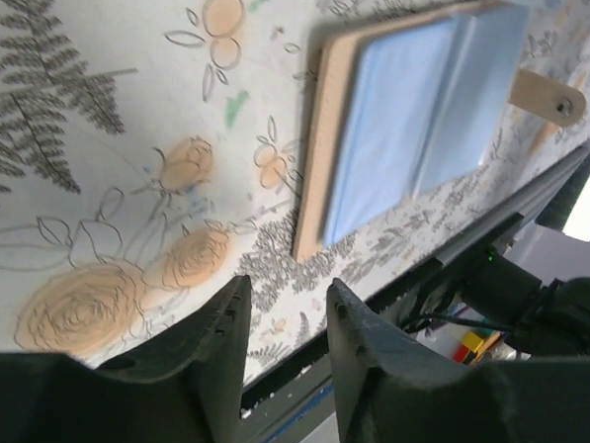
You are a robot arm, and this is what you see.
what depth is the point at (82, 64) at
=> 0.096 m, roughly.
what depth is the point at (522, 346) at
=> 0.392 m, roughly.
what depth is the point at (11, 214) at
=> 0.102 m, roughly.
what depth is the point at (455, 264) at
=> 0.392 m, roughly.
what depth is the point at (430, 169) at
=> 0.234 m, roughly.
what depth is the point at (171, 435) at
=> 0.055 m, roughly.
